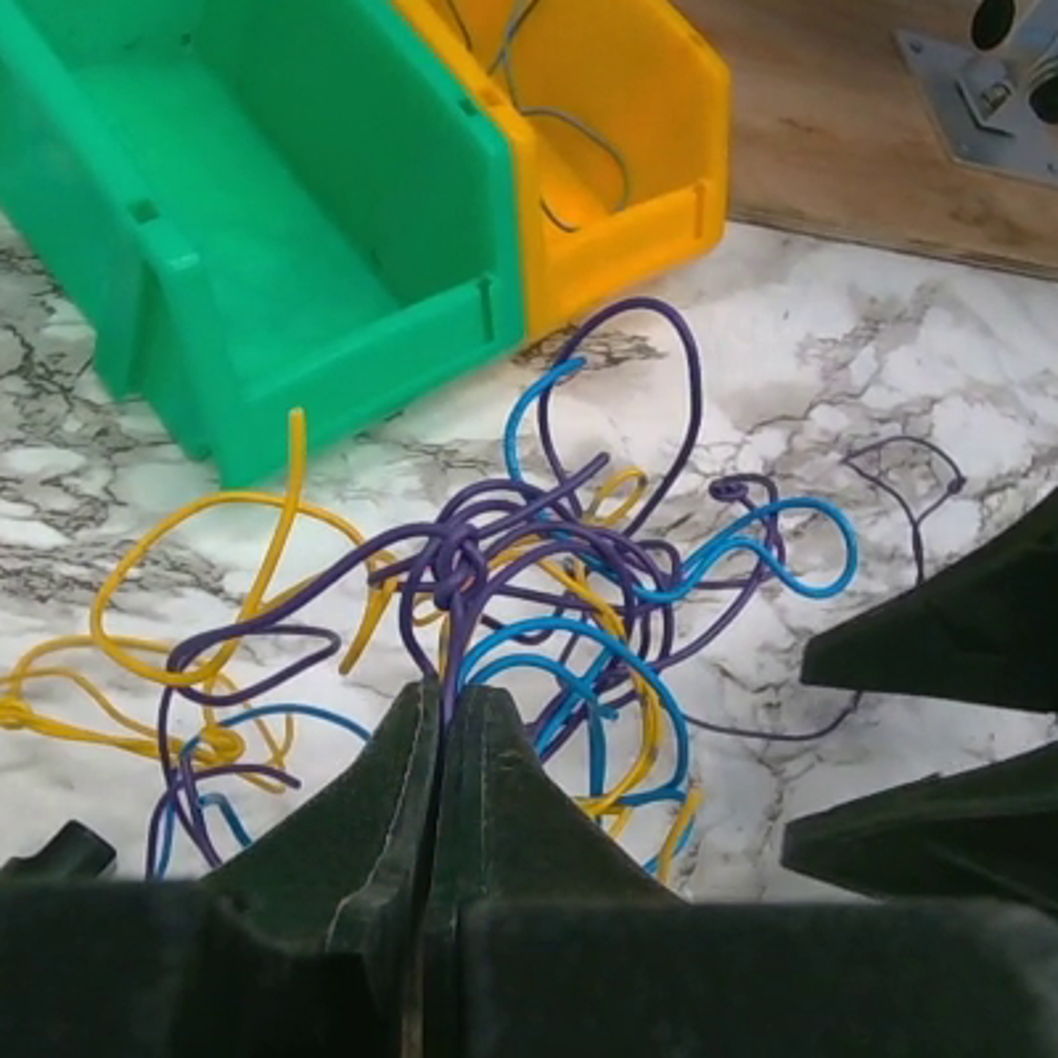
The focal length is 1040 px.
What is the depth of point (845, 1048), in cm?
3.0
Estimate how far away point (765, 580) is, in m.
0.387
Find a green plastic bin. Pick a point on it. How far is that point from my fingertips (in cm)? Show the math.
Where the fingertips would meet: pixel (460, 715), depth ≈ 14.9 cm
Green plastic bin: pixel (223, 141), depth ≈ 36.6 cm
Forward = object depth - fingertip depth = 36.6 - 14.9 = 21.7 cm
Right of the fingertips ≈ -9.3 cm
Down from the fingertips ≈ -17.6 cm
Straight-line distance = √(forward² + right² + down²) = √(21.7² + (-9.3)² + (-17.6)²) = 29.4 cm
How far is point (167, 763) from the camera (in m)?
0.270
